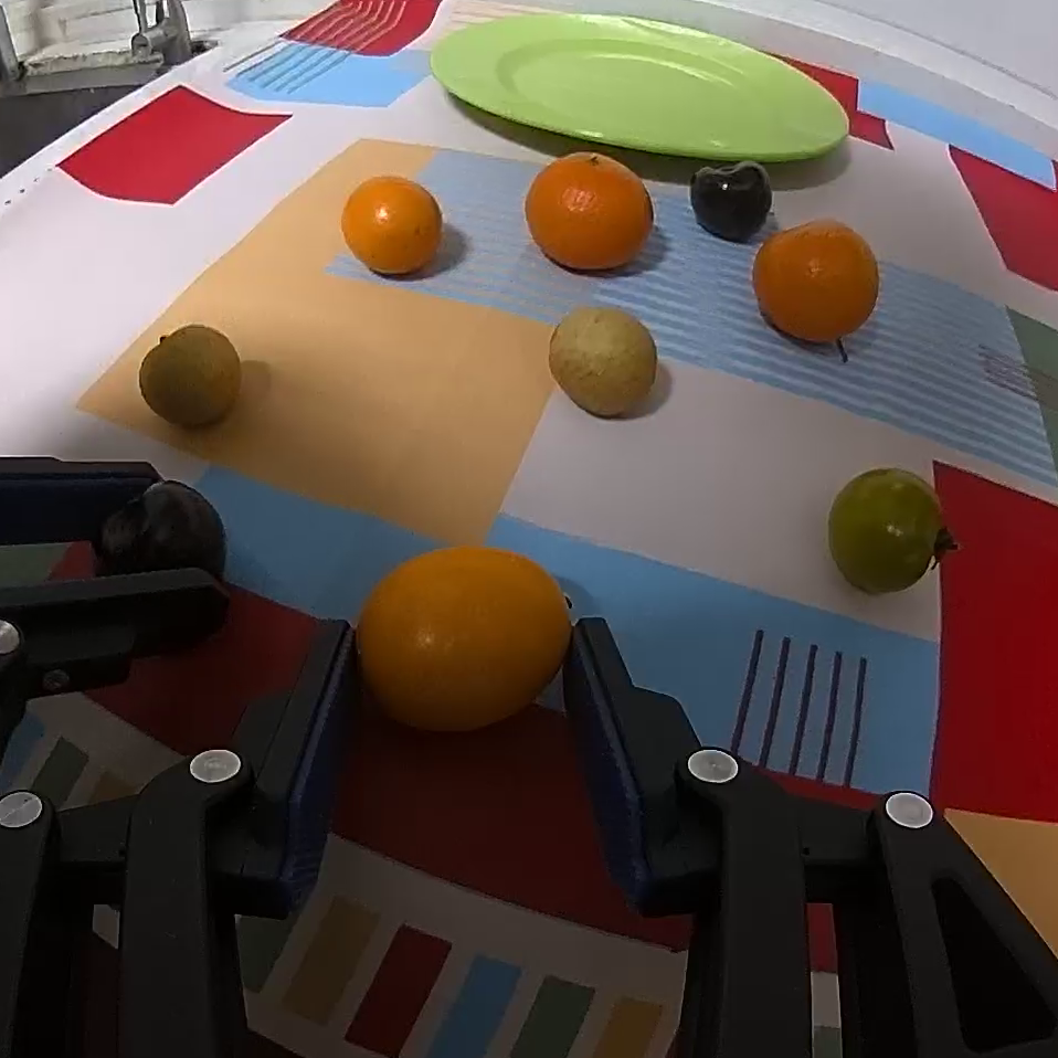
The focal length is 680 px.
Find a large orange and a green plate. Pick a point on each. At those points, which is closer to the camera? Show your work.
Large orange: pixel (466, 630), depth ≈ 10.2 cm
Green plate: pixel (651, 86), depth ≈ 32.0 cm
Comparison: 10.2 < 32.0
Answer: large orange
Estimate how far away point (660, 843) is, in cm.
6.6
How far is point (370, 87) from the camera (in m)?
0.329
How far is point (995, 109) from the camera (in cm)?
30.5
